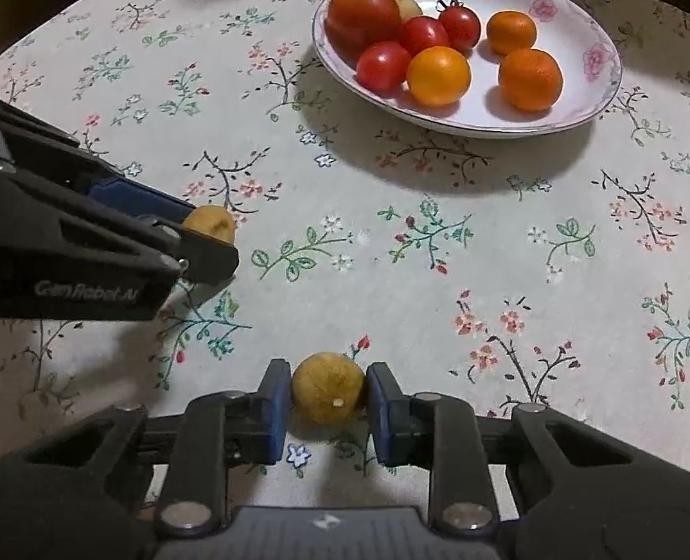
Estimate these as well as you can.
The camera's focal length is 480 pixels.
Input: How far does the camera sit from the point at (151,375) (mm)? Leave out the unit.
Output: 187
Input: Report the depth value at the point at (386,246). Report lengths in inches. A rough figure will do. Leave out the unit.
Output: 8
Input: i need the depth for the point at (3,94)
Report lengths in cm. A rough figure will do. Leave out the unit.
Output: 29
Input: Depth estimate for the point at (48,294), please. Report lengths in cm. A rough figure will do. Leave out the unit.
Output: 9
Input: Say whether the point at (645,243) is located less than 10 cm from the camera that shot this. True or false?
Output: False.
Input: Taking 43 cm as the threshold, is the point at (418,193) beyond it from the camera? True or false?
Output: False.
